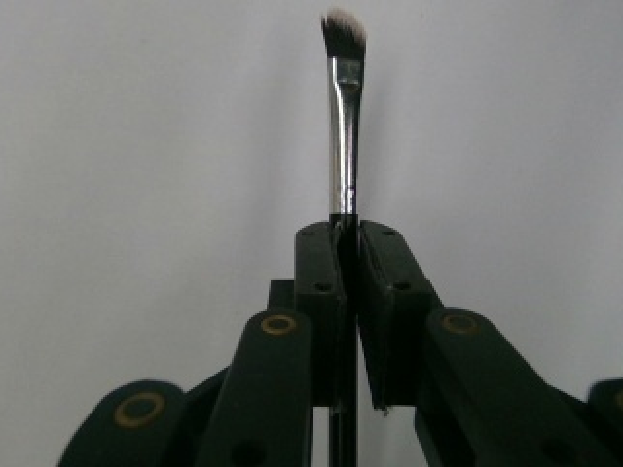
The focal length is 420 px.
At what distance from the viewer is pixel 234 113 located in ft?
0.483

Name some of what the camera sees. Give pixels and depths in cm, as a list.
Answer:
- small makeup brush (343, 117): 10.1 cm

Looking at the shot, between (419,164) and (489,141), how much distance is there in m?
0.025

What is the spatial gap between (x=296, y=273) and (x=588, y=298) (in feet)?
0.354

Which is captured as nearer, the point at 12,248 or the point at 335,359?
the point at 335,359

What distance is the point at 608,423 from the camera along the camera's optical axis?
0.055m

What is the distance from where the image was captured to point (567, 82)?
0.148m

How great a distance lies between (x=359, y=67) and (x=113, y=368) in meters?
0.118

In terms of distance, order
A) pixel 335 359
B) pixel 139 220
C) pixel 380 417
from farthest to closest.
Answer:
1. pixel 139 220
2. pixel 380 417
3. pixel 335 359

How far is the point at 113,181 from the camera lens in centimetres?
14.4

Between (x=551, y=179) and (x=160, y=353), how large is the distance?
0.142 meters

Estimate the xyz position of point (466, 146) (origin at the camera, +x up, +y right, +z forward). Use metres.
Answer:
(0.030, 0.053, 0.145)

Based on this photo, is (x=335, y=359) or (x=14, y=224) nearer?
(x=335, y=359)

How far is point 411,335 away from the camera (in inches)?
3.11

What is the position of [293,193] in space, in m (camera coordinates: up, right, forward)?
(0.013, -0.006, 0.143)

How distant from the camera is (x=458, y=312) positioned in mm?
76

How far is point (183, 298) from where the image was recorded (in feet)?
0.454

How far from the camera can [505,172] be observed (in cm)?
14.3
